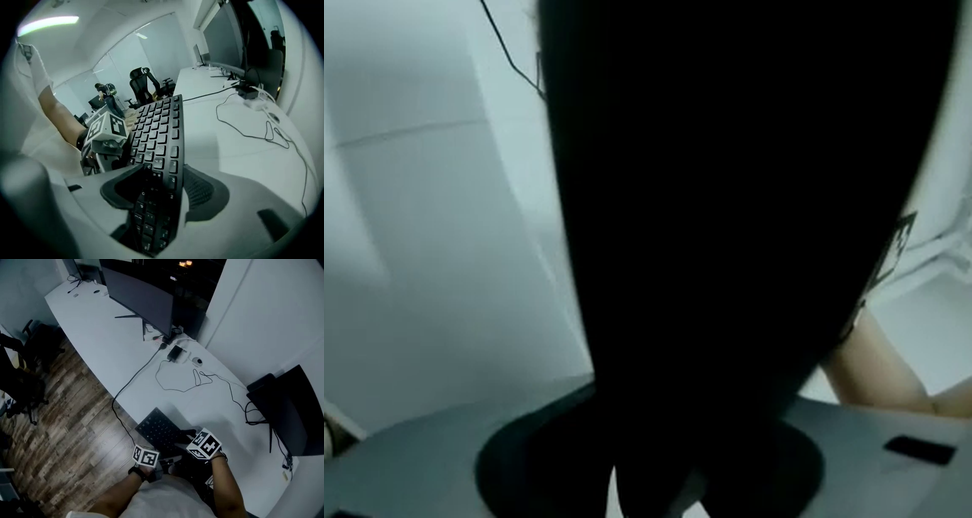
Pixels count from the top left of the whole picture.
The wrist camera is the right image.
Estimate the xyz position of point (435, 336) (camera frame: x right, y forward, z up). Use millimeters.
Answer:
(-103, 101, -40)

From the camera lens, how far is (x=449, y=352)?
0.107 metres

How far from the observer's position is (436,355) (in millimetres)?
99

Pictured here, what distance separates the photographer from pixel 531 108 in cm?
27.1

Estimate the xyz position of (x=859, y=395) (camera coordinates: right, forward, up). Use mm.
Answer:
(186, 176, -124)

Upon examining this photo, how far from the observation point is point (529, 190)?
0.233 m

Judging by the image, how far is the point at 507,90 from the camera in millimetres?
216

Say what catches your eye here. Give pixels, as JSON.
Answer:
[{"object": "dark keyboard", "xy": [756, 65]}]

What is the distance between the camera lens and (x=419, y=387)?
8.6 centimetres

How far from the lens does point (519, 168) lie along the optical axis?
0.220 m

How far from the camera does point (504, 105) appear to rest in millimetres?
207
